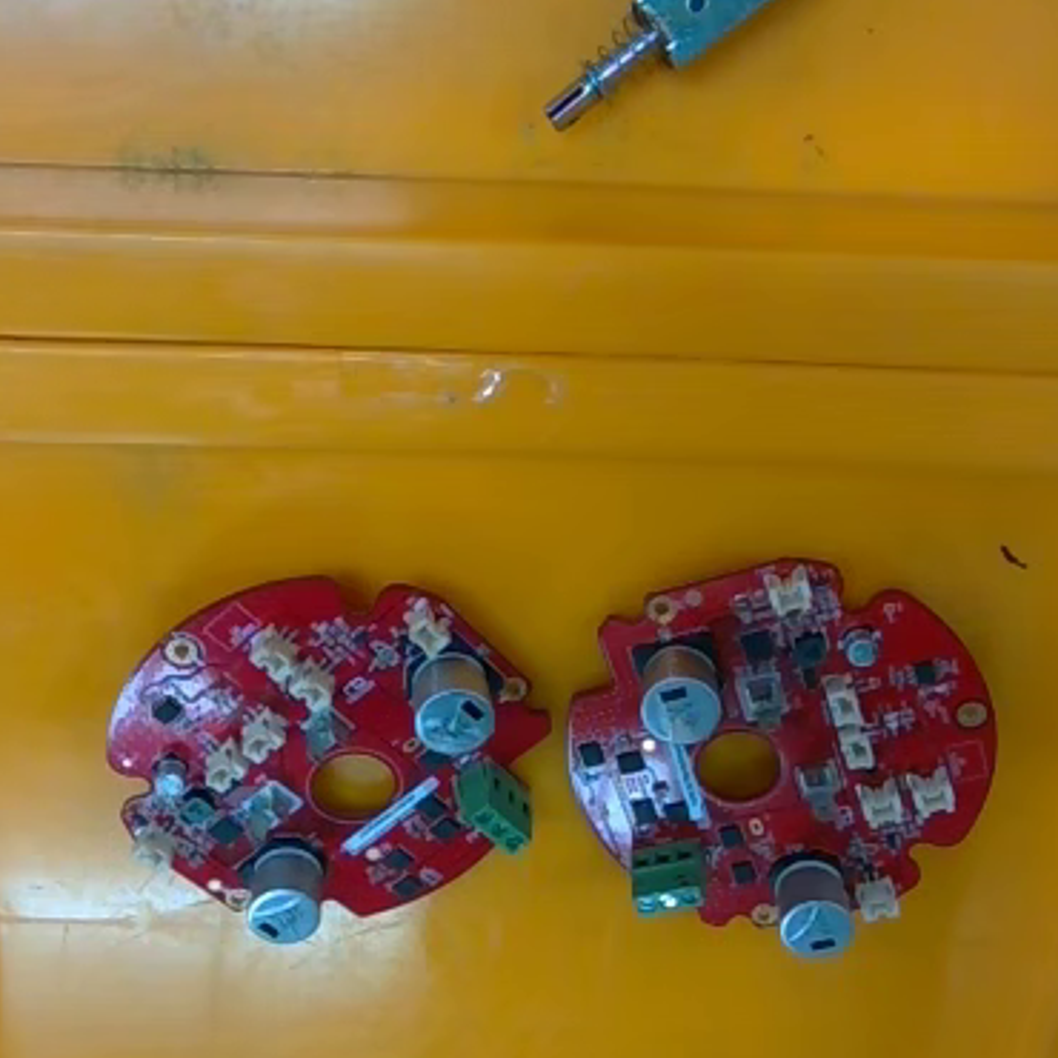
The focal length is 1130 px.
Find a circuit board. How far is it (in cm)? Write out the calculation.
Position in the image: (882, 730)
Endpoints: (570, 743), (993, 743)
Size in pixels = 993 − 570 = 423 px
Actual size ≈ 9.1 cm
Distance from the camera = focal length × actual size ÷ size in pixels = 1130 × 9.1 ÷ 423 = 24.3 cm
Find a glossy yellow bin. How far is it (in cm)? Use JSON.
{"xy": [172, 164], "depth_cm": 20.7}
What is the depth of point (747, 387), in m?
0.16
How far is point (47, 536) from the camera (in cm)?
23.5
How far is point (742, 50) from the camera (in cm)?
20.0
